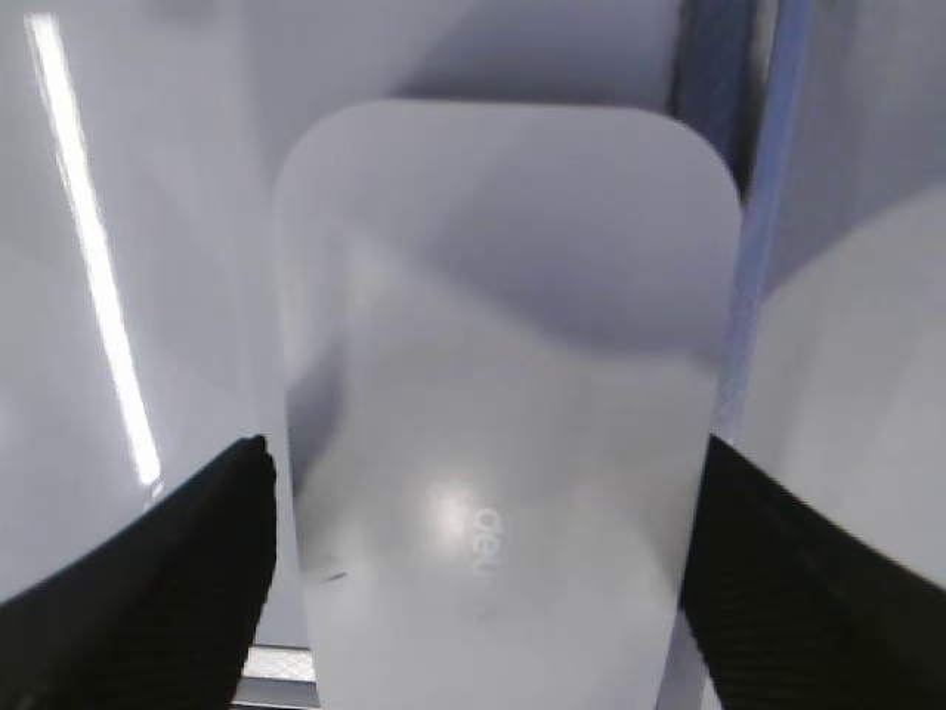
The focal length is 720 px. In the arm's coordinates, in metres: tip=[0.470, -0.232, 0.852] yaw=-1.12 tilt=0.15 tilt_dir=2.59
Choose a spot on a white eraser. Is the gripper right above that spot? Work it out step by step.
White eraser: at (503, 386)
Going straight down, the gripper lands at: (469, 480)
Offset right in the image ≈ 0.006 m
Offset up in the image ≈ 0.024 m
Image right, in the arm's axes = (cos(yaw), sin(yaw)) = (cos(-1.12), sin(-1.12)) = (0.436, -0.900)
Image up, in the arm's axes = (-sin(yaw), cos(yaw)) = (0.900, 0.436)
Move = offset right × image right + offset up × image up = 0.006 × (0.436, -0.900) + 0.024 × (0.900, 0.436) = (0.024, 0.005) m
Goal = tip + move = (0.470, -0.232) + (0.024, 0.005) = (0.494, -0.227) m
Distance to move = √(0.024² + 0.005²) = 0.025 m
Lined up (within 0.02 m)? 0.025 ≥ 0.02, so no
